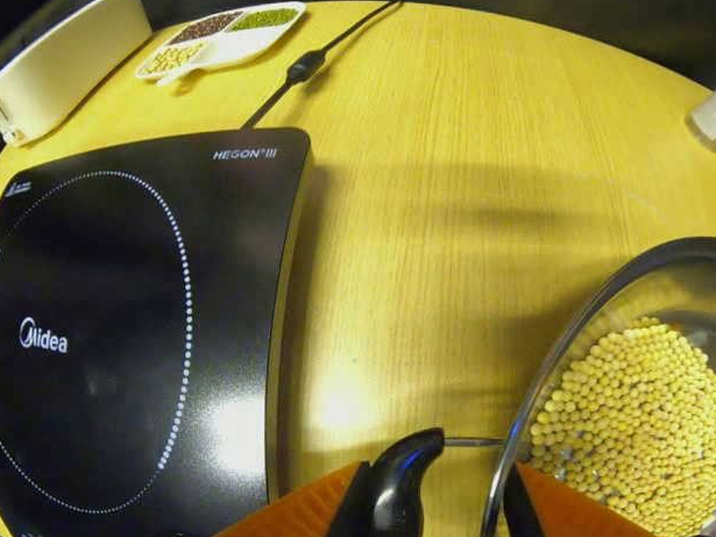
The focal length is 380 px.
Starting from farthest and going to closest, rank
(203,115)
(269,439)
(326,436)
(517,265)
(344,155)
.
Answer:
(203,115)
(344,155)
(517,265)
(326,436)
(269,439)

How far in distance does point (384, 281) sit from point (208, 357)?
0.096 meters

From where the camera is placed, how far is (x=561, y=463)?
0.139 meters

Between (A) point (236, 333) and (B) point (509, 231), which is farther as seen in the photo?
(B) point (509, 231)

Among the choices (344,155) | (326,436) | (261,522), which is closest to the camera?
(261,522)

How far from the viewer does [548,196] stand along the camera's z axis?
204 millimetres

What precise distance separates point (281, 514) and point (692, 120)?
44.3 cm

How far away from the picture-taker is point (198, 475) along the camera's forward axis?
117 mm

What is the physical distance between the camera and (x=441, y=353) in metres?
0.173

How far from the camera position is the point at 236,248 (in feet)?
0.497

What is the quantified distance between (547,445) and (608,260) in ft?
0.420

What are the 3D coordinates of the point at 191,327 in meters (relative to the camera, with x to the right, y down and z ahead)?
(-0.069, 0.024, 0.140)

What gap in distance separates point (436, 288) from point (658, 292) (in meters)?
0.116

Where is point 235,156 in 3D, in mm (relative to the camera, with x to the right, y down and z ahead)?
(-62, -63, 171)

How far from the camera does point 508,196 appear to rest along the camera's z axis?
0.672 feet

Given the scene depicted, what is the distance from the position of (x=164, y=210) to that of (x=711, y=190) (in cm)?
39.1

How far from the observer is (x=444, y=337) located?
6.93 inches

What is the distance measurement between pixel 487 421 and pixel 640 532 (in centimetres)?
10.5

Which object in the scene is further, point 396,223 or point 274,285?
point 396,223

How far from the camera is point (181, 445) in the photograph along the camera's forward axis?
0.122 m

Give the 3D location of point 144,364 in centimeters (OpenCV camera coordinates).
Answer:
(-9.3, 4.0, 13.5)

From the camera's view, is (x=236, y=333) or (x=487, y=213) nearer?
(x=236, y=333)

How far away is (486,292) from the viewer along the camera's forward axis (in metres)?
0.183
